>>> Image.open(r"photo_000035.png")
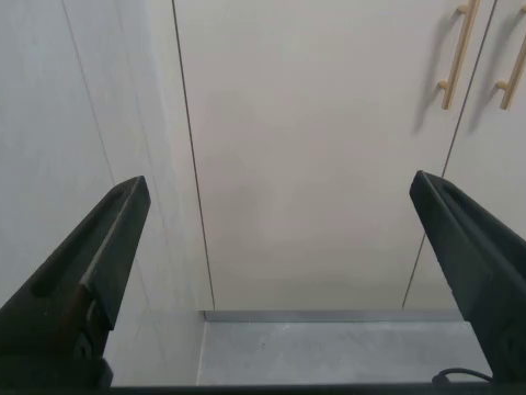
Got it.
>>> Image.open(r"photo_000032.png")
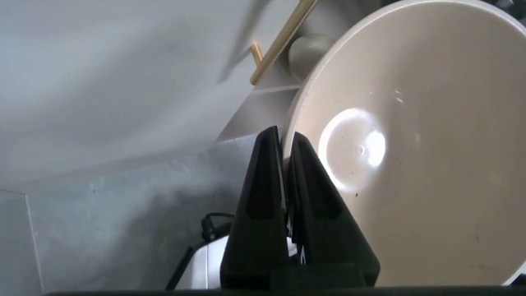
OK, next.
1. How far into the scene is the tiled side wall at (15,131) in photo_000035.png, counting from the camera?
20.3 centimeters
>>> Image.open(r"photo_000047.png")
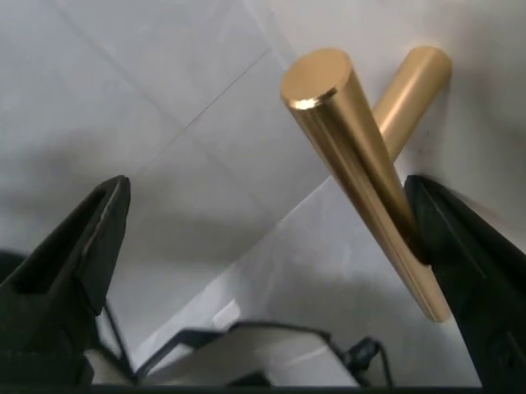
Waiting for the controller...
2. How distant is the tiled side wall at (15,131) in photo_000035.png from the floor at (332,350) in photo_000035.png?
75.6 centimeters
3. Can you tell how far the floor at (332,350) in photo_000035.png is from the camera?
78.8 centimeters
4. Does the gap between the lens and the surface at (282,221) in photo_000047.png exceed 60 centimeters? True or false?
True
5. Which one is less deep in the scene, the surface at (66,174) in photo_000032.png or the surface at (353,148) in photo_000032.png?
The surface at (353,148) in photo_000032.png
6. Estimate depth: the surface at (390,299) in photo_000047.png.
70.8 centimeters
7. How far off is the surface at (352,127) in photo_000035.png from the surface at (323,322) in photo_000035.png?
49.8 centimeters
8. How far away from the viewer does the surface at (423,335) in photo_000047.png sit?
65.1 centimeters
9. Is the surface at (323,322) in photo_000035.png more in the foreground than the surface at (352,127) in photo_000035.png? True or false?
False
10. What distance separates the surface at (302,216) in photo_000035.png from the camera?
61.1 centimeters
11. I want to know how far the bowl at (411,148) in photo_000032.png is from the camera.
17.0 centimeters
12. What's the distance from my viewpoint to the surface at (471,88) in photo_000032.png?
14.8 centimeters
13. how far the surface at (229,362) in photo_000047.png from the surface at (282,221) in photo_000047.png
34.2 centimeters
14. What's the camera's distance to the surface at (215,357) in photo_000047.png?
73.1 centimeters
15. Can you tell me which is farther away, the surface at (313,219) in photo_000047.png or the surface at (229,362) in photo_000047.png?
The surface at (313,219) in photo_000047.png
